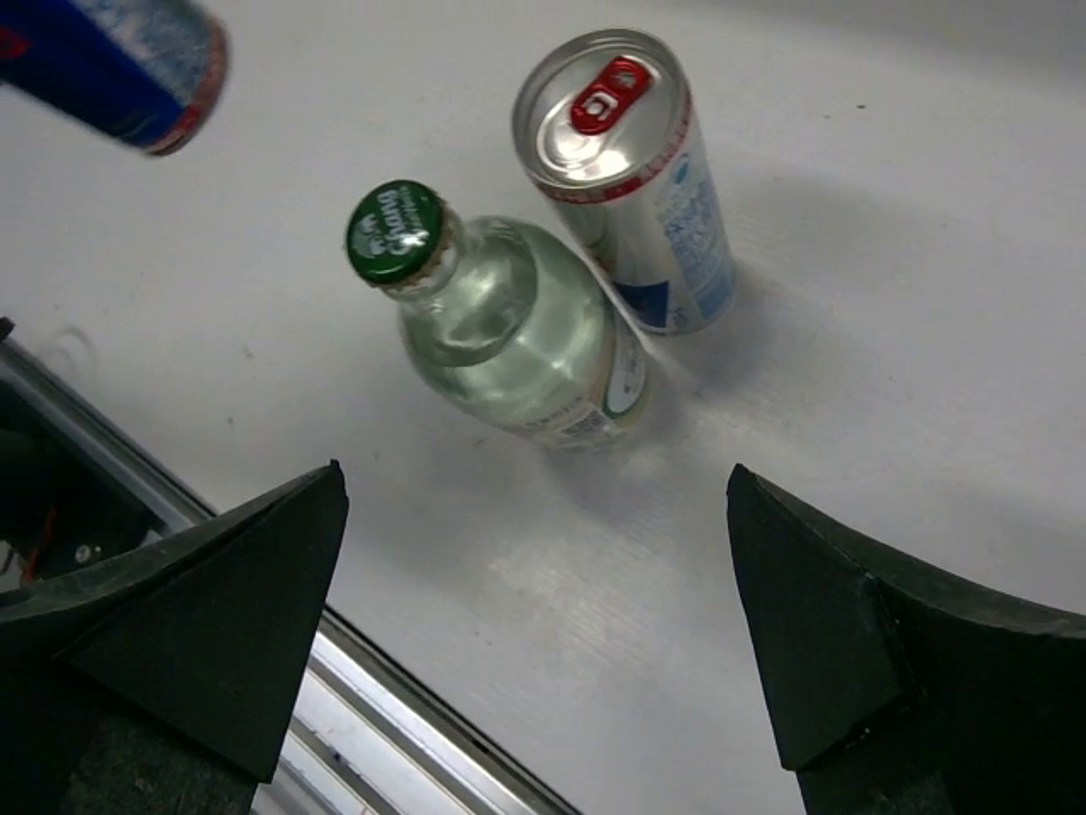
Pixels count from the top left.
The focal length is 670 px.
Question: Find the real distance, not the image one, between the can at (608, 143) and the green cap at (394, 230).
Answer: 6.7 cm

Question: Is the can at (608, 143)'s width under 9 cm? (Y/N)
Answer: Y

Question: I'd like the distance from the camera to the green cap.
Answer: 15.8 cm

